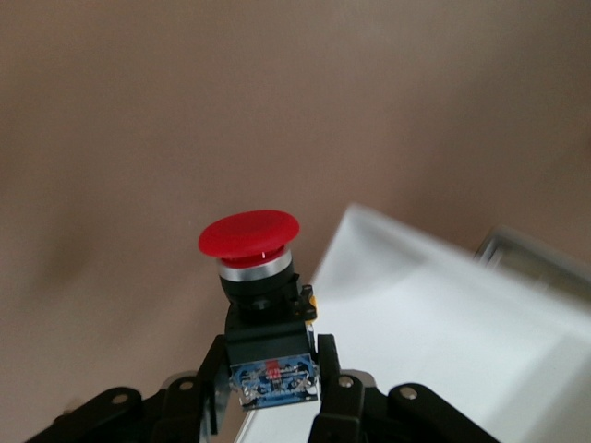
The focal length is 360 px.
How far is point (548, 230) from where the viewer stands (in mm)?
340

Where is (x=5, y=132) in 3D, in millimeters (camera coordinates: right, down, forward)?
(-283, -88, 342)

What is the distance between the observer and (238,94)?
0.324 m

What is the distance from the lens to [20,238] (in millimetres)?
371

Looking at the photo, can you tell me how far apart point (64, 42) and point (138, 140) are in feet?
0.344

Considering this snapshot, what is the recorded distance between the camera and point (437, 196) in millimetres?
338

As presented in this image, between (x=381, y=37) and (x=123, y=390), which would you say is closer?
(x=123, y=390)

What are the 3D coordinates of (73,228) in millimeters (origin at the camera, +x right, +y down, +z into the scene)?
(-231, 6, 365)

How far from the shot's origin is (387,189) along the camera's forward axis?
13.36 inches

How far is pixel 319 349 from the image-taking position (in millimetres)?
142

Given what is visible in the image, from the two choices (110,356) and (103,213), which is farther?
(110,356)

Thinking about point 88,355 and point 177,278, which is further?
point 88,355

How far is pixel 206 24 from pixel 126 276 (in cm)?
26.0

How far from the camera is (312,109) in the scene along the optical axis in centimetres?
32.4

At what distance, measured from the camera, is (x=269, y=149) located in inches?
13.21

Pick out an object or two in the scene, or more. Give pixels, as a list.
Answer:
- drawer [443, 333]

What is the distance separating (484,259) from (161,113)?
0.332 metres

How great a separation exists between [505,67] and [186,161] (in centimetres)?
29.8
